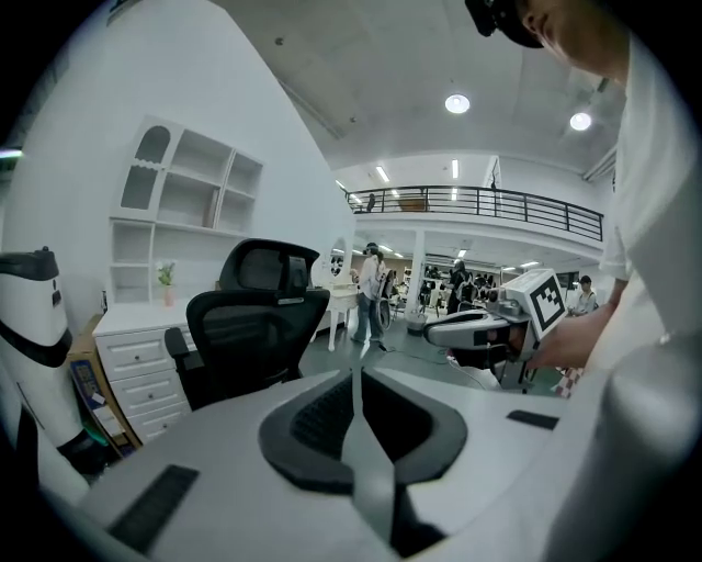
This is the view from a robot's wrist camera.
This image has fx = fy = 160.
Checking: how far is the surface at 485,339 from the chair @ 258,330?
Approximately 1.8 feet.

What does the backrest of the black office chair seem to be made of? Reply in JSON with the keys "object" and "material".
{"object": "office chair backrest", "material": "mesh with a plastic frame"}

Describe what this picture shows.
A fisheye view of a large white indoor space shows a black office chair near a white desk with shelves, a person holding a gripper device with a square black-and-white marker, and other people in the background below a railed upper level.

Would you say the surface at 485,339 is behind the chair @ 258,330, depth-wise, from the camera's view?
No.

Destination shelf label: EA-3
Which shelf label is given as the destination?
Shelf label EA-3

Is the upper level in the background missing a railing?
No, the upper level has a dark railing along its edge.

